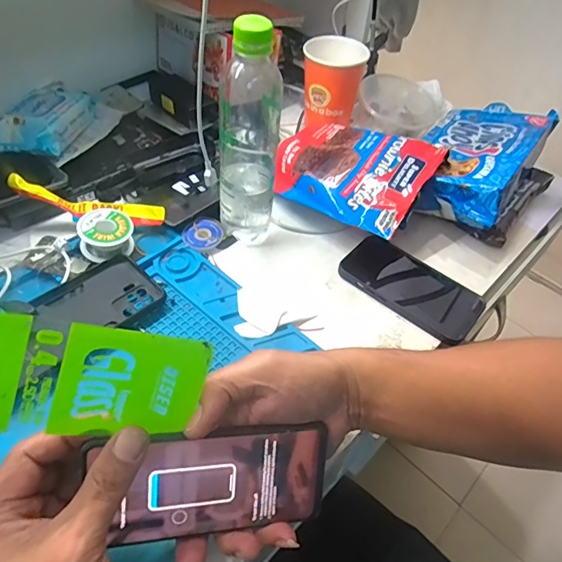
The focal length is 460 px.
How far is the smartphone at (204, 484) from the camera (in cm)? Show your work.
Edge pixels: (123, 498), (324, 474)
True size parallel to the image plane ≈ 13.1 cm
Apparent size = √((324 − 123)² + (498 − 474)²) = 202 px
Distance from the camera = focal length × true size / apparent size = 460 × 13.1 / 202 = 29.8 cm
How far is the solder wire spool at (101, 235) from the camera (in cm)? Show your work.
Edge pixels: (76, 229), (134, 229)
True size parallel to the image plane ≈ 6.0 cm
Apparent size = 134 − 76 = 58 px
Distance from the camera = focal length × true size / apparent size = 460 × 6.0 / 58 = 47.6 cm
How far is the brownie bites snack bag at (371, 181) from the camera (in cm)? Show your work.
Edge pixels: (279, 142), (418, 194)
True size parallel to the image plane ≈ 17.9 cm
Apparent size = √((418 − 279)² + (194 − 142)²) = 148 px
Distance from the camera = focal length × true size / apparent size = 460 × 17.9 / 148 = 55.6 cm
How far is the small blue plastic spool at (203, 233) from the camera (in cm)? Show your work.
Edge pixels: (188, 246), (220, 223)
True size parallel to the image plane ≈ 4.4 cm
Apparent size = √((220 − 188)² + (246 − 223)²) = 39 px
Distance from the camera = focal length × true size / apparent size = 460 × 4.4 / 39 = 51.9 cm
